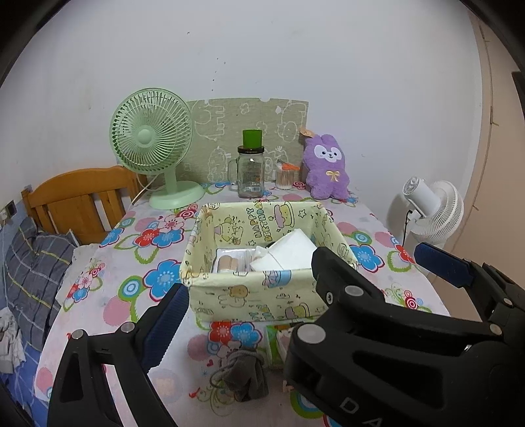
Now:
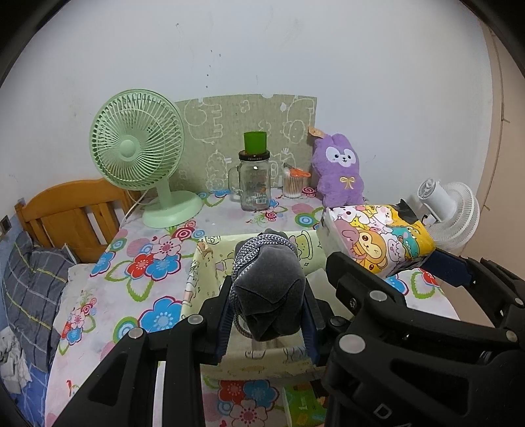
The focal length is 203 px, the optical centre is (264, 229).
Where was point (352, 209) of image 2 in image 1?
moved
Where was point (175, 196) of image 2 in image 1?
[179, 185]
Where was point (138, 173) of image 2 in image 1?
[152, 159]
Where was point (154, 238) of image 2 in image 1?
[160, 217]
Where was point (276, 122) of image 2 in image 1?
[271, 123]
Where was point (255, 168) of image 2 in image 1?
[251, 160]
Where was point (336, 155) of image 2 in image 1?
[323, 152]
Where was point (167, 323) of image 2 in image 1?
[169, 279]
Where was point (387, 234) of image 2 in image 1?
moved
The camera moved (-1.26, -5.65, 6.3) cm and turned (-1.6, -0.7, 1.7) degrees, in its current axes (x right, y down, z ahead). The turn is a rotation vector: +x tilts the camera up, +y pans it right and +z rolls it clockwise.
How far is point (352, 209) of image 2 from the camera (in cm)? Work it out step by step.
In image 1: it moved, so can't triangulate
Estimated depth ~ 11.7 cm
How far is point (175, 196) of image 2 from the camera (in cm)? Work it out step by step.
In image 1: (179, 185)
Lens distortion: too large to triangulate
Estimated depth ~ 52.5 cm
